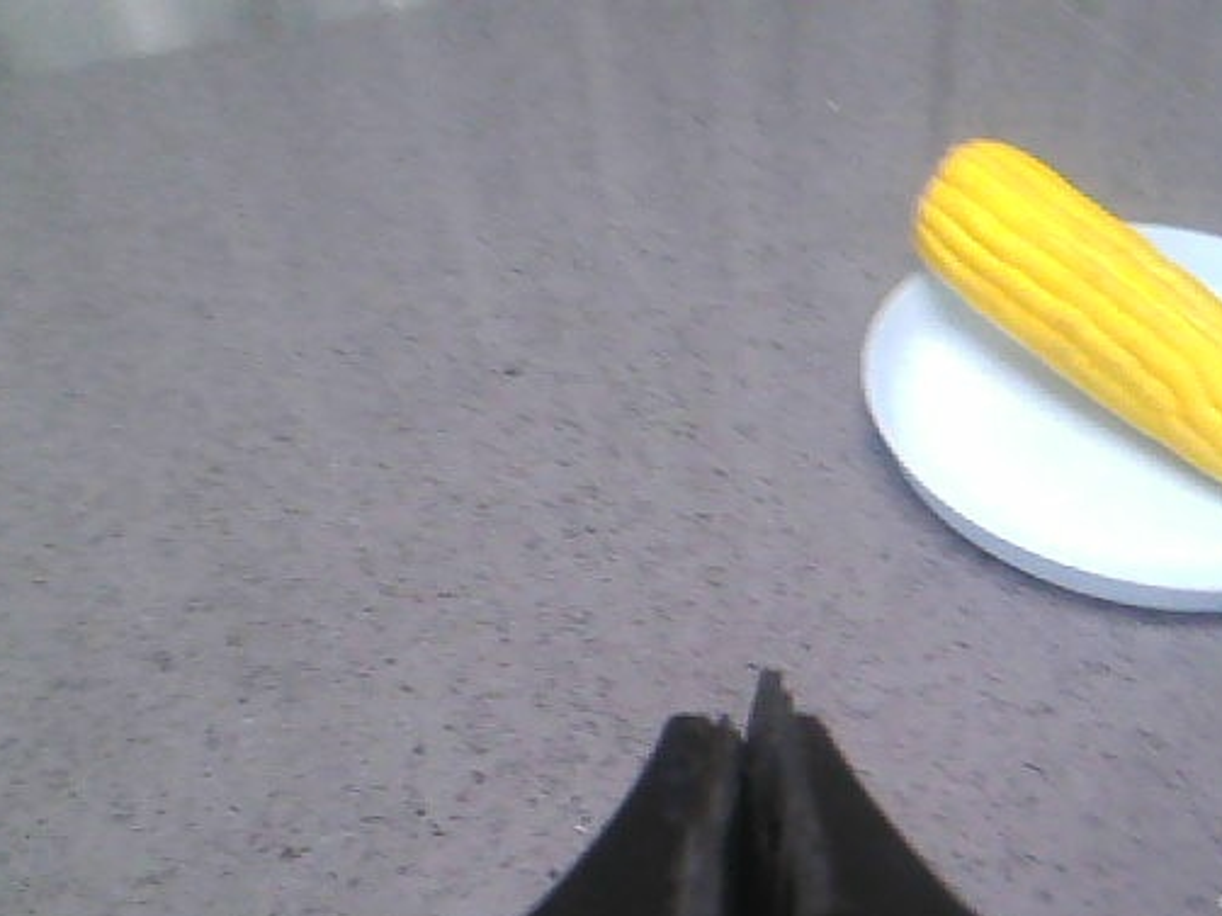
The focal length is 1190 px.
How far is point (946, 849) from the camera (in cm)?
29.7
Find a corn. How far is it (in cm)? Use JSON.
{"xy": [1036, 256], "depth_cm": 38.9}
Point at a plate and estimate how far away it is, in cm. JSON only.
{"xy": [1021, 462], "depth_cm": 39.0}
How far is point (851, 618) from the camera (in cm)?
35.0
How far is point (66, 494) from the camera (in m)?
0.400
